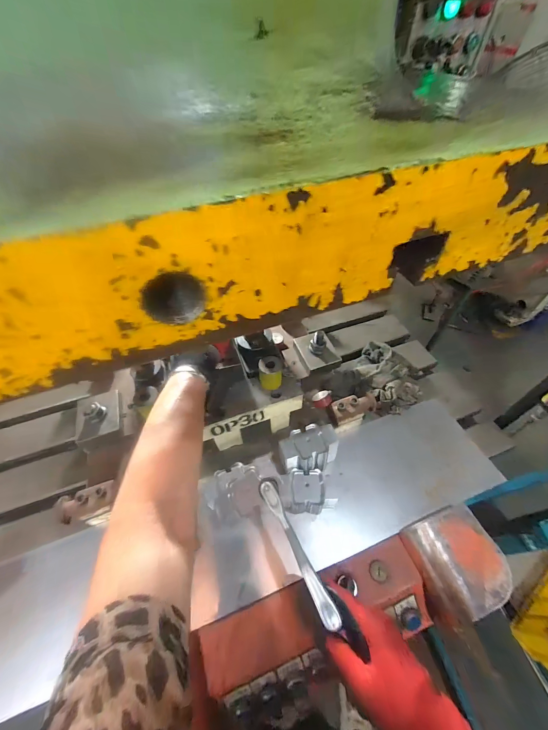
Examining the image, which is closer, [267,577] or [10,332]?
[10,332]

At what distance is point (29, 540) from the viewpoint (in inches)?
21.03

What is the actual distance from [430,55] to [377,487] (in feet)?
2.857

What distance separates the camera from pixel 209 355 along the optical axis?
40.1cm

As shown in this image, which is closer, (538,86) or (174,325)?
(174,325)

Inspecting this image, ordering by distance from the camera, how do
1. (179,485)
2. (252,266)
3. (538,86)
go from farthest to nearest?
(538,86) → (179,485) → (252,266)

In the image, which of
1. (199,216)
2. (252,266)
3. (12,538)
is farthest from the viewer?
(12,538)

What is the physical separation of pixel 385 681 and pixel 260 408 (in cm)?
34.0

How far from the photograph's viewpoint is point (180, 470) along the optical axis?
11.36 inches

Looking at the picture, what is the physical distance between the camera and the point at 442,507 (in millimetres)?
494

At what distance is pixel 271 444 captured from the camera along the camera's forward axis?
0.539 meters

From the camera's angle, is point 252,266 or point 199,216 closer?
point 199,216

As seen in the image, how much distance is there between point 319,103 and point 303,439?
17.73 inches

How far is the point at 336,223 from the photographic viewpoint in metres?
0.143

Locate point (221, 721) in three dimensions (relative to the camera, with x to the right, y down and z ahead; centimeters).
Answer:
(-6.9, 46.7, 37.0)

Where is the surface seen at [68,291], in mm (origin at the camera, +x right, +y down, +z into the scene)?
(-89, -32, 123)

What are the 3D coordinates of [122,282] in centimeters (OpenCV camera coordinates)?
(-6.8, -3.7, 12.7)

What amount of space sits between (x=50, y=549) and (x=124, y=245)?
0.679 meters

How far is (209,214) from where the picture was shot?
4.64 inches

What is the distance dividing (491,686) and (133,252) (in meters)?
1.157

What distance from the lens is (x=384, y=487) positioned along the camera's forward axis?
0.533 meters

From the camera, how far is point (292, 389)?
51.1 cm

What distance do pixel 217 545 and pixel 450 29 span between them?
3.482ft
